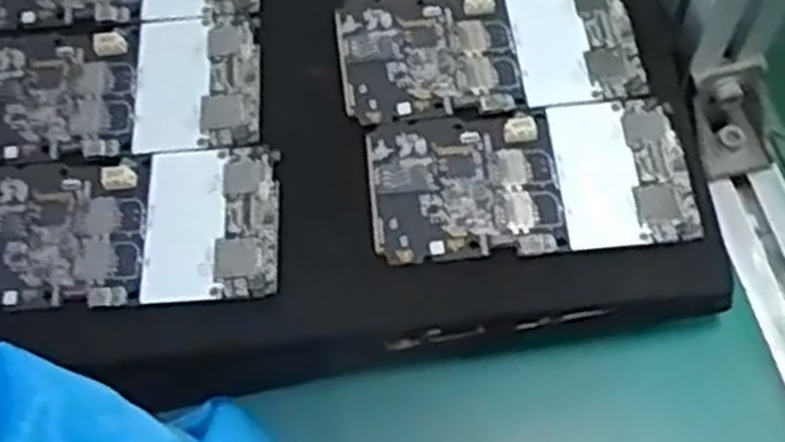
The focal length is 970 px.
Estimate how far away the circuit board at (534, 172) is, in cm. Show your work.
Edge pixels: (370, 196), (687, 168)
True size ≈ 13.1 cm
Apparent size = √((687 − 370)² + (196 − 168)²) = 318 px
Depth = focal length × true size ÷ apparent size = 970 × 13.1 ÷ 318 = 40.0 cm
